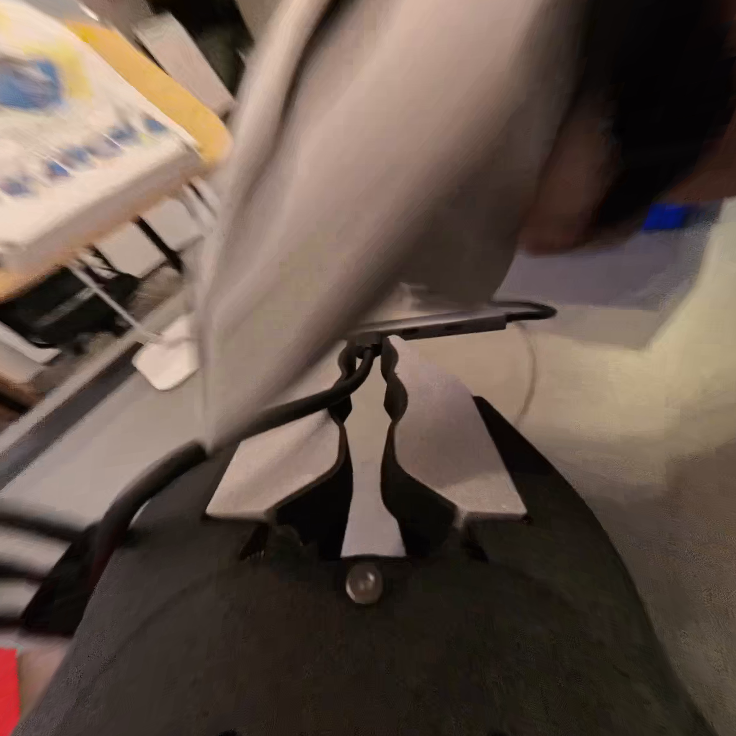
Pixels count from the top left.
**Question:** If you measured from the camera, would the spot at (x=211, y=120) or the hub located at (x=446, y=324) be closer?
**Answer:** The hub located at (x=446, y=324)

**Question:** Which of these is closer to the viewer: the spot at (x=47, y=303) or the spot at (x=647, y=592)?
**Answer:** The spot at (x=647, y=592)

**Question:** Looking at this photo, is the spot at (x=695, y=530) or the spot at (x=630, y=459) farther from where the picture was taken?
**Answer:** The spot at (x=630, y=459)

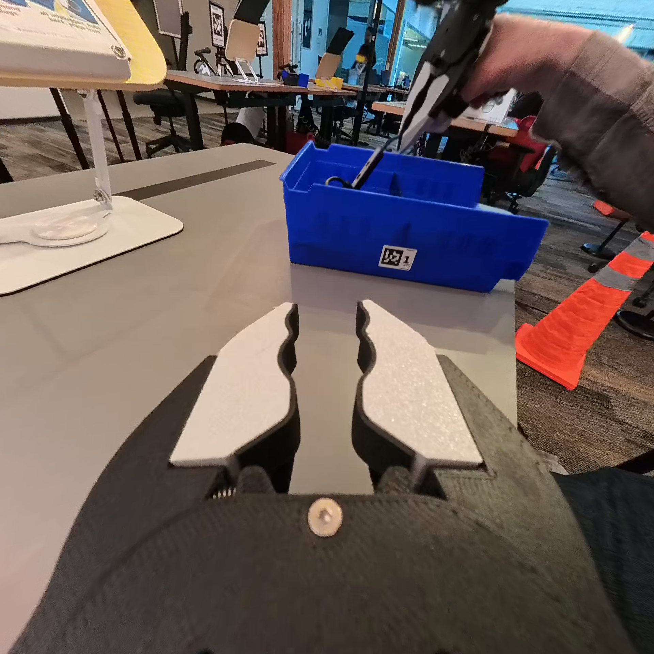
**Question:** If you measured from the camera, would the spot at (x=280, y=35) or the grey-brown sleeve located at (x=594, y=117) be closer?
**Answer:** The grey-brown sleeve located at (x=594, y=117)

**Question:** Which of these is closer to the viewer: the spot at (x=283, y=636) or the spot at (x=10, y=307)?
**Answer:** The spot at (x=283, y=636)

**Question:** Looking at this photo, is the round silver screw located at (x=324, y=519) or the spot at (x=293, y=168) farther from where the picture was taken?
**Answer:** The spot at (x=293, y=168)

